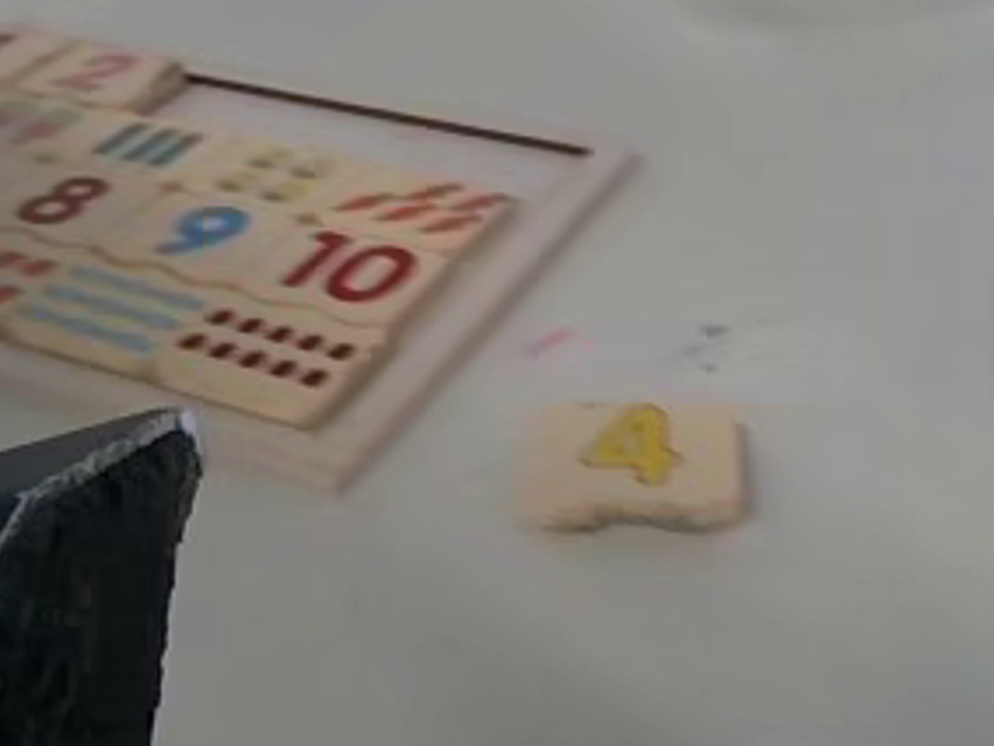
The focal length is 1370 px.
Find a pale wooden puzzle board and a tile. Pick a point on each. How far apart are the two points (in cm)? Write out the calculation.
Pale wooden puzzle board: pixel (558, 180), depth ~ 30.3 cm
Tile: pixel (603, 464), depth ~ 22.1 cm
Difference across the image ~ 5.8 cm
Depth difference = 30.3 - 22.1 = 8.2 cm
Straight-line distance = sqrt(difference across the image**2 + depth difference**2) = sqrt(5.8**2 + 8.2**2) = 10.0 cm
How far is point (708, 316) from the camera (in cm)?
26.2
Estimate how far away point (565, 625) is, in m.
0.199
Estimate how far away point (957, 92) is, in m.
0.334
